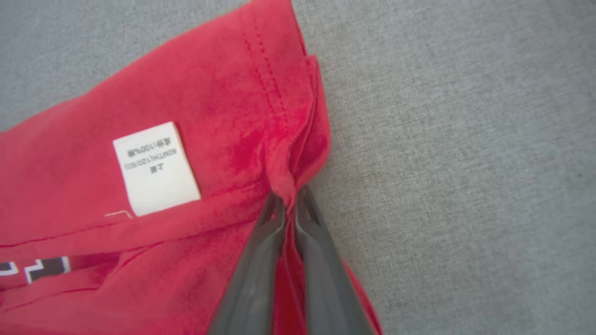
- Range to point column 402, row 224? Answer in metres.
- approx. 0.094 metres
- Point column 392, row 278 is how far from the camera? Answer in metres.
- approx. 0.093 metres
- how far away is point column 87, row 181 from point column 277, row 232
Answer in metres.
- approx. 0.092 metres
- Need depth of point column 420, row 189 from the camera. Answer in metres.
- approx. 0.094 metres
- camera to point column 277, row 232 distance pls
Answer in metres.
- approx. 0.077 metres
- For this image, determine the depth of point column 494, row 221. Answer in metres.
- approx. 0.090 metres
